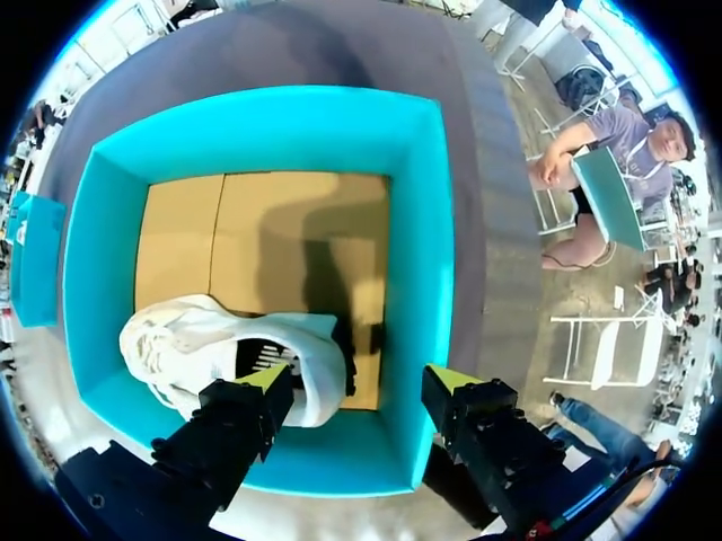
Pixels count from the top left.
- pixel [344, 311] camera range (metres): 0.26
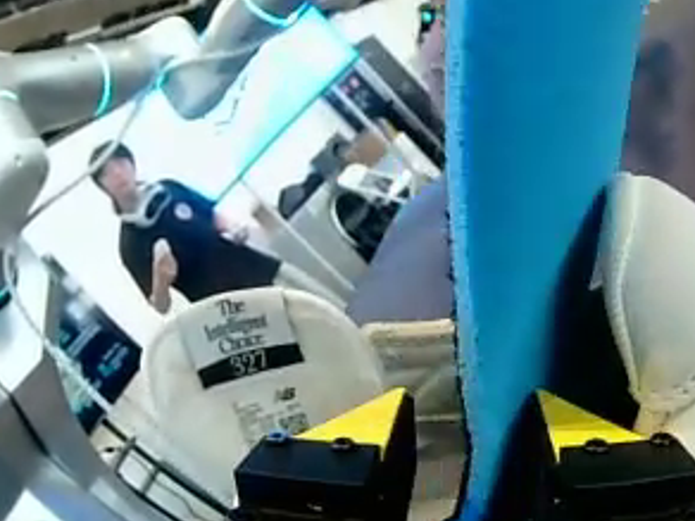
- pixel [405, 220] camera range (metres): 0.83
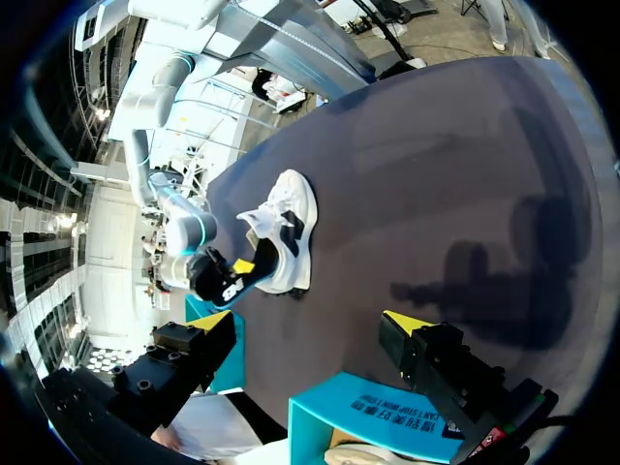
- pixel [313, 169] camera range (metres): 0.49
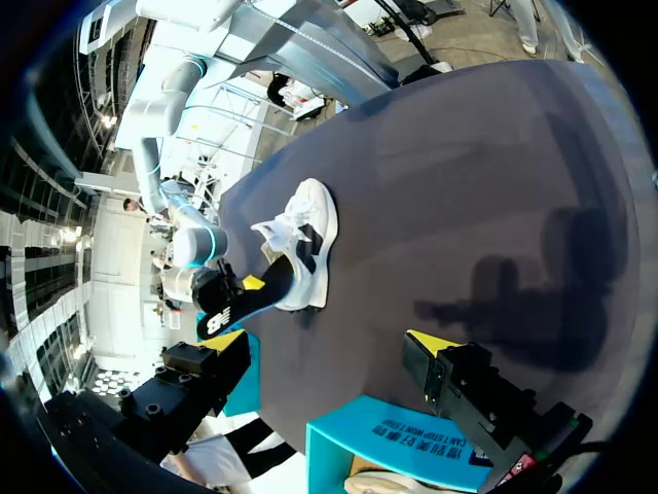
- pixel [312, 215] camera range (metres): 0.43
